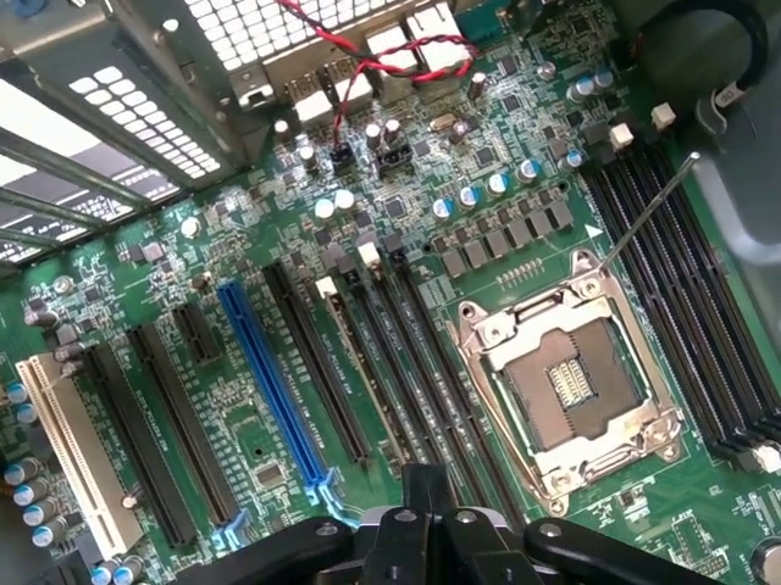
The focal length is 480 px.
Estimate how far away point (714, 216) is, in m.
0.22
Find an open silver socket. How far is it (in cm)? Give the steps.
Position in the image: (566, 384)
Opposite edges: (529, 298), (614, 470)
Apparent size = sqrt((614 - 529)^2 + (470 - 298)^2) = 192 px
Actual size: about 8.3 cm
Depth = focal length * actual size / apparent size = 480 * 8.3 / 192 = 20.8 cm
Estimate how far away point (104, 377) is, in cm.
19.2
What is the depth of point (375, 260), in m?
0.19
